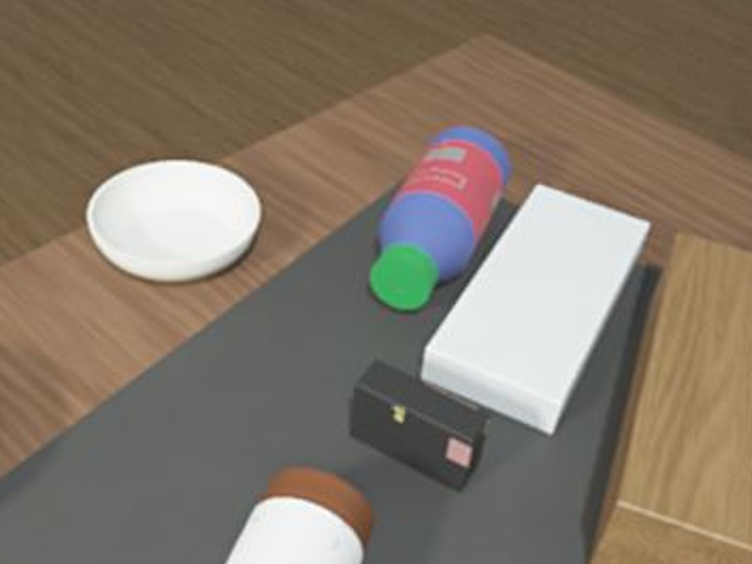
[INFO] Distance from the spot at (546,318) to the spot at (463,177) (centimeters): 8.7 cm
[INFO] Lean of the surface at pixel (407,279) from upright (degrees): 1°
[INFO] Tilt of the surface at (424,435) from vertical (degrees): 0°
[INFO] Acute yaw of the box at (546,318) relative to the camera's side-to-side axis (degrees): 63°
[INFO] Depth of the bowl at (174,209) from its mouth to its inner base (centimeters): 2.1 cm
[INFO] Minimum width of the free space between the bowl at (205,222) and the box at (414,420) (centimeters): 10.4 cm
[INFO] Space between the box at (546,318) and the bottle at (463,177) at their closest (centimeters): 0.8 cm
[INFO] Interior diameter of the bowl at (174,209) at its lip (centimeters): 8.2 cm
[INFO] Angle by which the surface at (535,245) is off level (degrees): 0°
